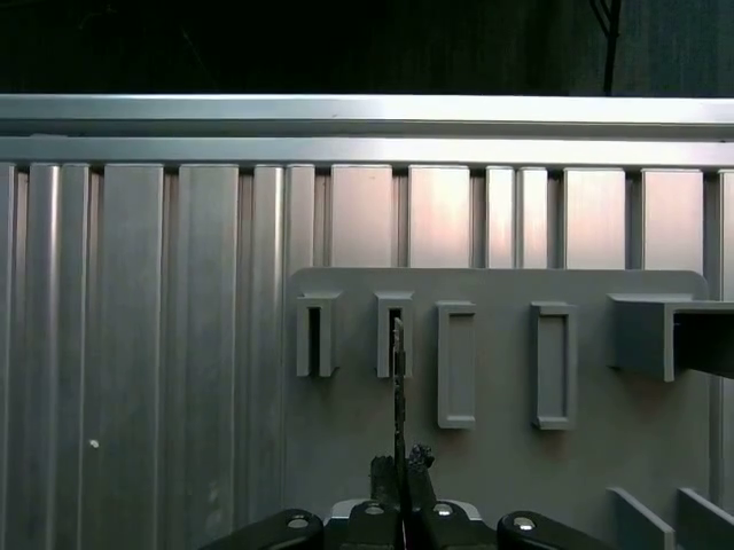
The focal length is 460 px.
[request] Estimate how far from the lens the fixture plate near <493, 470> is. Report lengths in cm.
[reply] 22.2 centimetres
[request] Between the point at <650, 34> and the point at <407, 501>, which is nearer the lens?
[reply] The point at <407, 501>
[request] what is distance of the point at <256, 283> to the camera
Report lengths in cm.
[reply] 23.0 centimetres
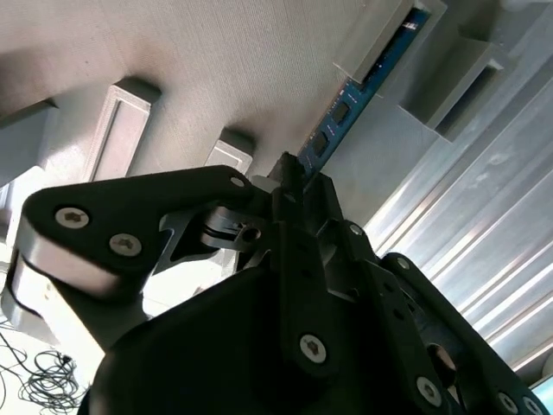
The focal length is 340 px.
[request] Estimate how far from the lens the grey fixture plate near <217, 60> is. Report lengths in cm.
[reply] 14.2 centimetres
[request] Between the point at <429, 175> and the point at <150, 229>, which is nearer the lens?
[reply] The point at <150, 229>
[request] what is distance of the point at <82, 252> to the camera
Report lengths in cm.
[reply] 6.7 centimetres
